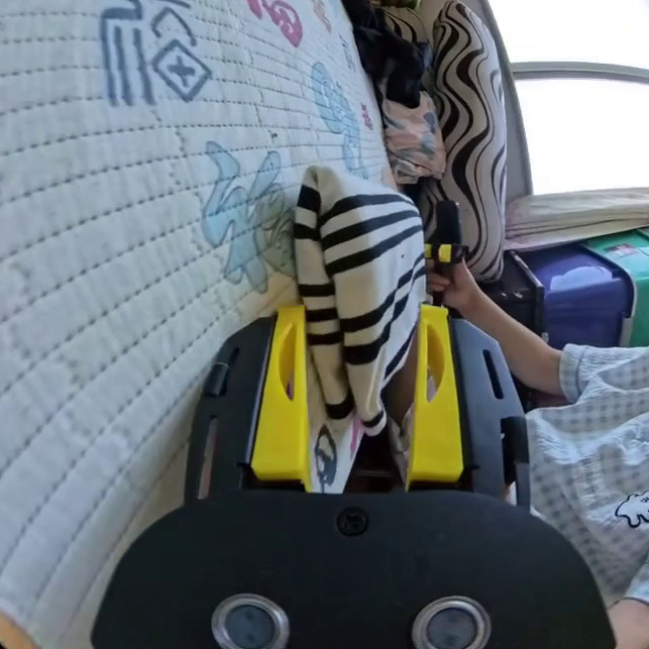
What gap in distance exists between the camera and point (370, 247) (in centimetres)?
14.8

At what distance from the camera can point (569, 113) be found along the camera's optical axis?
835mm

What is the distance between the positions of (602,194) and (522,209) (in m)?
0.481

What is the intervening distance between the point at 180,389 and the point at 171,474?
0.032 m

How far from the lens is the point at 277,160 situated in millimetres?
159

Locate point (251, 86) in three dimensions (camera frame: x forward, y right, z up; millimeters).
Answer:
(132, -49, 141)

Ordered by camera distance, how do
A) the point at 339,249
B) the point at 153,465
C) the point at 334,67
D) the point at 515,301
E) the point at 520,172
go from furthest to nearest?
the point at 520,172 → the point at 515,301 → the point at 334,67 → the point at 339,249 → the point at 153,465

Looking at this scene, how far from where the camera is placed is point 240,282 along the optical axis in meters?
0.133

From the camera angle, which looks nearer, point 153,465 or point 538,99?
point 153,465

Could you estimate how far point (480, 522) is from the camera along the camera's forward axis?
4.4 cm

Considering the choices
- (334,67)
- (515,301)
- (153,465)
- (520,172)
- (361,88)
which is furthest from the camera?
(520,172)

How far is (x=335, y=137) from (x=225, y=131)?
0.546ft

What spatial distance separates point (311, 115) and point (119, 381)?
0.233 m

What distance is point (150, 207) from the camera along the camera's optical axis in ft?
0.288

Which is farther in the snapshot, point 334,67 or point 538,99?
point 538,99

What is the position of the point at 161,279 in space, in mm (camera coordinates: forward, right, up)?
(93, -59, 15)

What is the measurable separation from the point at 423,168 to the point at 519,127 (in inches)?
35.24

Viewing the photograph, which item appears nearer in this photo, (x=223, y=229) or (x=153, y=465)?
(x=153, y=465)

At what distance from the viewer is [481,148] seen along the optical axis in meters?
0.590

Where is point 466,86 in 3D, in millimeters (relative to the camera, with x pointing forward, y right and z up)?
(559, 389, 682)

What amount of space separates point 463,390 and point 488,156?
81.1 centimetres

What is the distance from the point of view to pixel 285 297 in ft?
0.548

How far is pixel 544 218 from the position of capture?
905 millimetres
